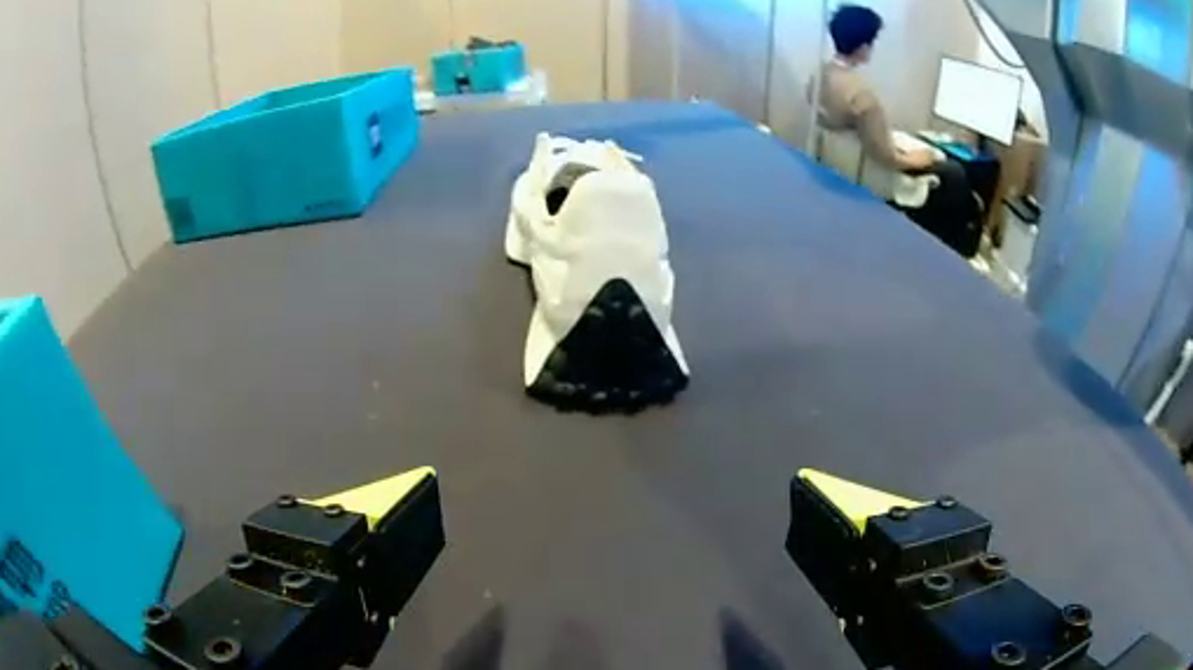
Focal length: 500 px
Operator: Suppose the frame were flipped horizontally; would the shoe then be rightward of the blue shoebox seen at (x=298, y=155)?
a) no b) yes
Robot: a
Operator: If the image is rotated 180 degrees, which side of the blue shoebox does the shoe end up on: left or right?
a) right b) left
Robot: b
